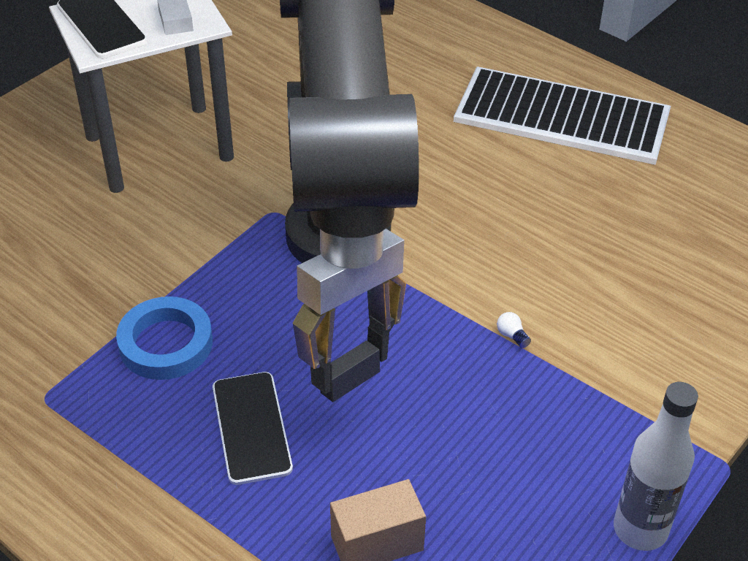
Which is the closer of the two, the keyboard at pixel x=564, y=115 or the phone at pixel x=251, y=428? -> It's the phone.
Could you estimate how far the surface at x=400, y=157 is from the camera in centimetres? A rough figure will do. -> It's roughly 110 centimeters from the lens.
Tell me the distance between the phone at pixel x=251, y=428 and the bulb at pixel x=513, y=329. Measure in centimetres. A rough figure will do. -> About 34 centimeters.
